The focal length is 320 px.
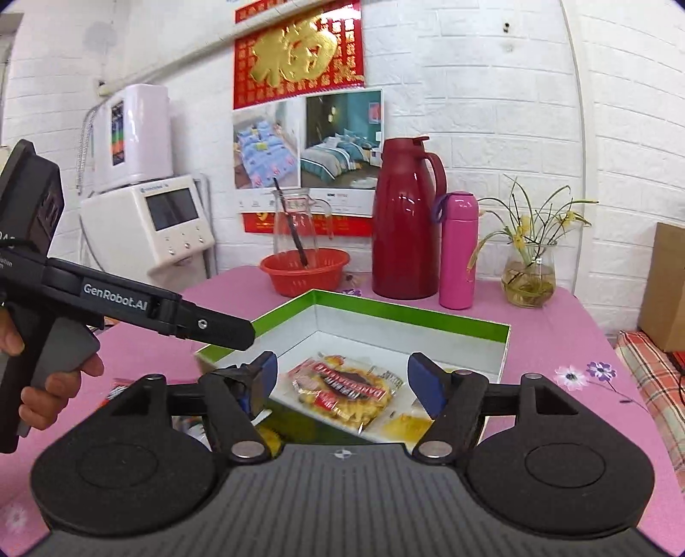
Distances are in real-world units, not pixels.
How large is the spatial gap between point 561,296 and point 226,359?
60.4 centimetres

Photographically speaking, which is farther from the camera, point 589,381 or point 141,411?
point 589,381

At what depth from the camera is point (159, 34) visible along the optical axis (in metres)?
0.73

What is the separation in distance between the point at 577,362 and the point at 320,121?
0.66 m

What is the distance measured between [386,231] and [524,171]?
1.035ft

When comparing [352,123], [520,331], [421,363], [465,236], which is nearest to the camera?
[421,363]

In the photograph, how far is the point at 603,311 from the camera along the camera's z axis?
0.55 metres

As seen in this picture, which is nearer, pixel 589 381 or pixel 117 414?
pixel 117 414

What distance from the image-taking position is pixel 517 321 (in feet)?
1.53

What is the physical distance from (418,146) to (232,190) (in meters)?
0.52

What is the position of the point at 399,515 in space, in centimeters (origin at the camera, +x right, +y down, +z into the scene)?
(0.9, 3.7, 3.9)

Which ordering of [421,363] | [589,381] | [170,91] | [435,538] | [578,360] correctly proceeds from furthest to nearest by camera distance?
[170,91]
[578,360]
[589,381]
[421,363]
[435,538]

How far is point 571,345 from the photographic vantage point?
0.37m

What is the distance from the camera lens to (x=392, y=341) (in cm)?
40.6

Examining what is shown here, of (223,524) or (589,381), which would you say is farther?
(589,381)

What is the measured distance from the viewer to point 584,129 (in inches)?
17.95

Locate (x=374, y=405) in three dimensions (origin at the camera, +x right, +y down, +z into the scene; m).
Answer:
(0.029, 0.120, 0.282)

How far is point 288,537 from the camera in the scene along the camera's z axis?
0.04m

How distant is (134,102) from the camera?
603mm

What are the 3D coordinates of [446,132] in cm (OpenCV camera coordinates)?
(20.9, -29.7, 58.2)

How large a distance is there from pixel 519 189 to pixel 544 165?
0.08m

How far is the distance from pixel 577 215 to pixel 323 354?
0.56 m

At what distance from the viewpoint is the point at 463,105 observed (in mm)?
550
